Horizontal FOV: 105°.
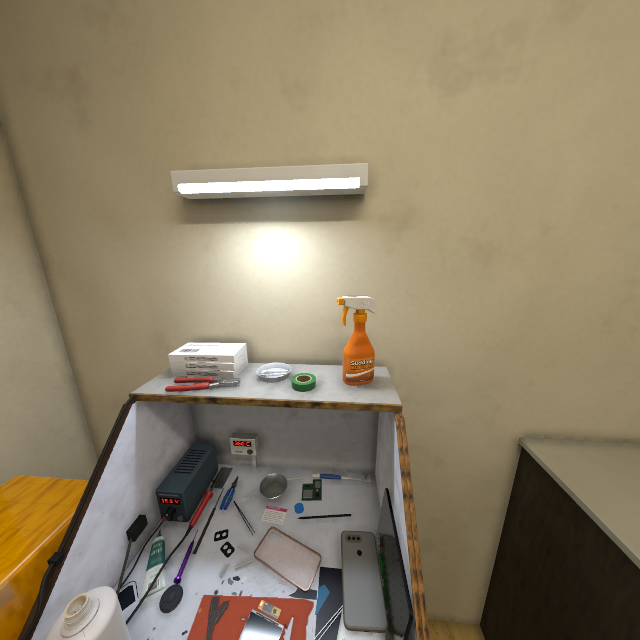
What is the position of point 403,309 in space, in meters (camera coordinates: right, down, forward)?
(0.239, -0.030, 0.696)

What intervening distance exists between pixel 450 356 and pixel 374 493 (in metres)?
0.472

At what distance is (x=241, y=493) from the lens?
736mm

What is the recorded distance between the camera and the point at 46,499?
57.7 cm

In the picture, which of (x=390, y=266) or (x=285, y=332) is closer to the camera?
(x=390, y=266)

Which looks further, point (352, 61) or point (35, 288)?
point (35, 288)

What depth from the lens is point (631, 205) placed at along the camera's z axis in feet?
1.926

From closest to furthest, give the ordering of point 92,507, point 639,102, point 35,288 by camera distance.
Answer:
point 92,507 → point 639,102 → point 35,288

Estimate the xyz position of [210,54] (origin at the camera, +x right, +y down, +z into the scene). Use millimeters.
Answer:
(-263, -638, 583)

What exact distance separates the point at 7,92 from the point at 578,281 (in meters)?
1.588

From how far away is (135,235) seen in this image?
70.8 cm

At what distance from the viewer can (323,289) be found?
70.1 centimetres

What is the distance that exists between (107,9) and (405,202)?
2.788ft

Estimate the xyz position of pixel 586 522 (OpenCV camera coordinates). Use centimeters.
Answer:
(62.3, 47.4, 56.7)

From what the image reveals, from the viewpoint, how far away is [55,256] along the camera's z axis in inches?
29.35

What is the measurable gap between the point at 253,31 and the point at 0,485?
4.423 ft

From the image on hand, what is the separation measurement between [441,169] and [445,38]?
0.261m

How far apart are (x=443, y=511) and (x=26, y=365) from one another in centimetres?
142.8

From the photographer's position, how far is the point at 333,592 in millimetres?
517

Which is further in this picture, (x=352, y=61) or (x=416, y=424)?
(x=416, y=424)

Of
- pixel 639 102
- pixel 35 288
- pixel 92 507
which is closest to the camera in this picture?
pixel 92 507

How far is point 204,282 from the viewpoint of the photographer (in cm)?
72.6

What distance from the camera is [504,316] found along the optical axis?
67.7 cm
